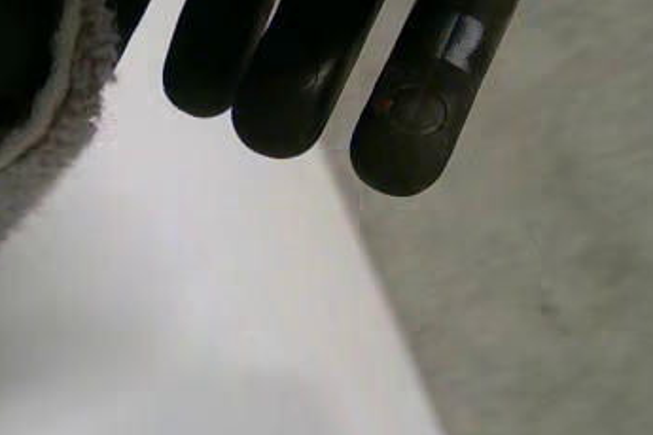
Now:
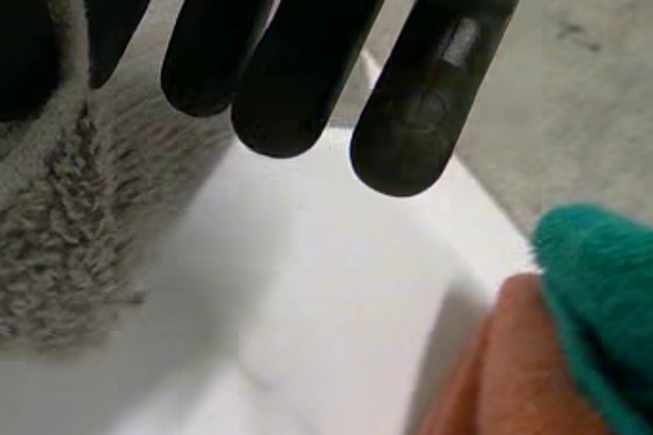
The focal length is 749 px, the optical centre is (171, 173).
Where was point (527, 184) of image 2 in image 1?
[474, 426]
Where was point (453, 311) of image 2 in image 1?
out of view
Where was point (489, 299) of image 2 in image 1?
out of view
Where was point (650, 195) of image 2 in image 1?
out of view
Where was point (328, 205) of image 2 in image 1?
out of view
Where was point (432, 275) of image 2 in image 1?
out of view
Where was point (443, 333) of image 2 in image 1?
out of view
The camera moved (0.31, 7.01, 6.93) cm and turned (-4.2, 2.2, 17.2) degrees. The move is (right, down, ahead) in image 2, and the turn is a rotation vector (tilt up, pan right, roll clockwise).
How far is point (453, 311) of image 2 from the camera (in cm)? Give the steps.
Same point in image 1: out of view, so can't triangulate
Depth ≈ 30.9 cm
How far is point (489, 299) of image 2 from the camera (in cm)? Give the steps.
Same point in image 1: out of view, so can't triangulate
Depth ≈ 35.6 cm
